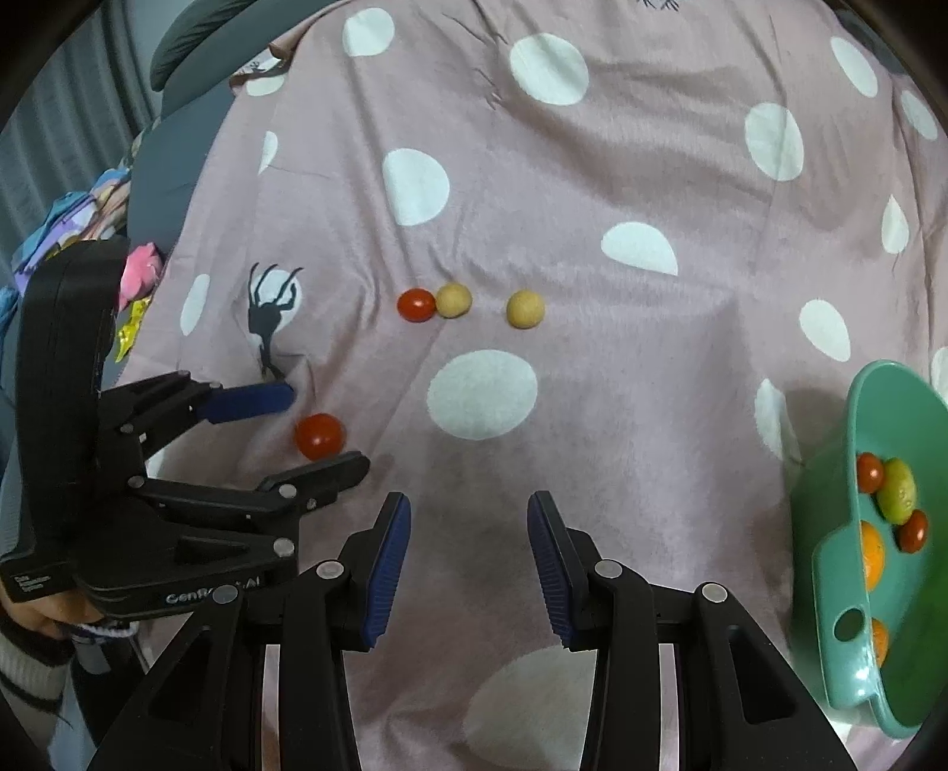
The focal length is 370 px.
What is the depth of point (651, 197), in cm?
24.4
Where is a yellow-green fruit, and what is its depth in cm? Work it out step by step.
Position in the image: (452, 300)
Edges: (435, 300), (471, 300)
Apparent size = 471 − 435 = 36 px
Actual size ≈ 2.7 cm
Depth = focal length × actual size / apparent size = 370 × 2.7 / 36 = 27.8 cm
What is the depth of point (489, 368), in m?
0.238
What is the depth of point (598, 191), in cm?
25.7
